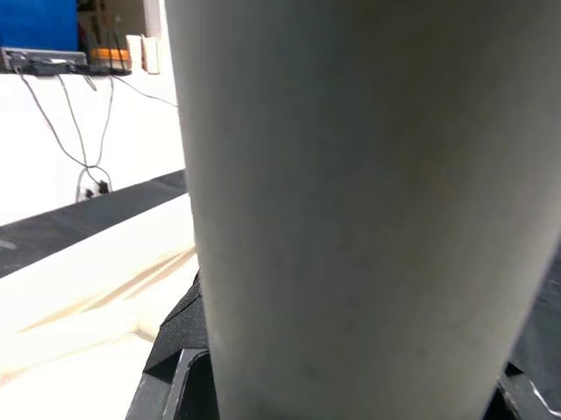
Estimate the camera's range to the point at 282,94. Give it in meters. 0.043 m
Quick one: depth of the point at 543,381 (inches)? 11.4 in
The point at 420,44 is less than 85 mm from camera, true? Yes
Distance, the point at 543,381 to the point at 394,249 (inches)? 13.5 in
